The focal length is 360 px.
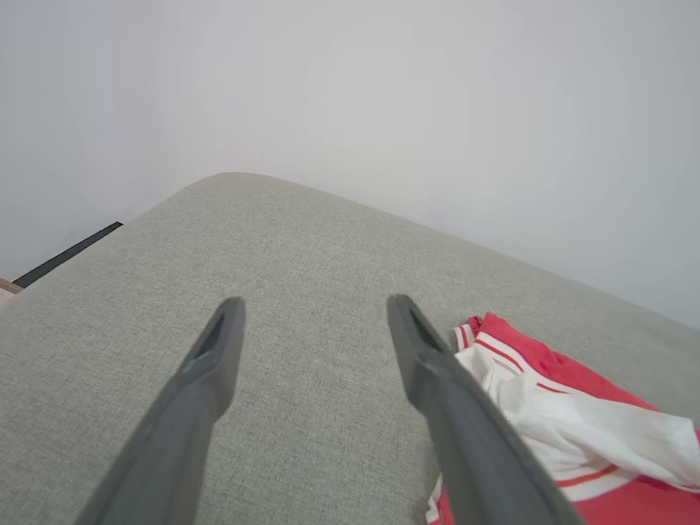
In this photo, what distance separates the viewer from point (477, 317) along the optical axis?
0.314 metres

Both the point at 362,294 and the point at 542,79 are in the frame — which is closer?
the point at 362,294

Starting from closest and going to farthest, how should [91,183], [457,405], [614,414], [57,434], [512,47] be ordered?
[457,405] < [57,434] < [614,414] < [512,47] < [91,183]

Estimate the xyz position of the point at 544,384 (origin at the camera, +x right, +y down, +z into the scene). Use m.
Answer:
(0.138, 0.087, 0.268)

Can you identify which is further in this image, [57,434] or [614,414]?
[614,414]

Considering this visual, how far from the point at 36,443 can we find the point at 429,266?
32.7 cm

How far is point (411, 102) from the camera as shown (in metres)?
0.549

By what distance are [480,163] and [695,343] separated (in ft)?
1.148

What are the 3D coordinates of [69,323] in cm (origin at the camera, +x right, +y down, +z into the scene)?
(-18.5, 4.1, 21.9)

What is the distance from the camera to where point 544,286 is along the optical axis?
401 mm

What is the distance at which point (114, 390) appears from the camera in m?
0.193

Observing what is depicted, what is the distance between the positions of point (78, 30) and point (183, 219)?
1.559ft

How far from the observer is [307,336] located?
0.258 m

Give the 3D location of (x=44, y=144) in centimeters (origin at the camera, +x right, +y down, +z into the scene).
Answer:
(-53.2, -20.7, 56.0)

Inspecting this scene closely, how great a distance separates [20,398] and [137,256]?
0.132 meters

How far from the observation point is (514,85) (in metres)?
0.514

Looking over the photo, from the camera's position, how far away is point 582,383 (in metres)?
0.279

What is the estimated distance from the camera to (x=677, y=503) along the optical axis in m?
0.226

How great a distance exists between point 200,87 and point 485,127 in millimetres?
466

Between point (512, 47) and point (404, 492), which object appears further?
point (512, 47)

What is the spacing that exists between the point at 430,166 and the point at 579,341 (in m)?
0.356

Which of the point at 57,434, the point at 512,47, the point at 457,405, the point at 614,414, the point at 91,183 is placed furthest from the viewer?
the point at 91,183

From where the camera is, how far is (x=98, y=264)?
26.5 centimetres
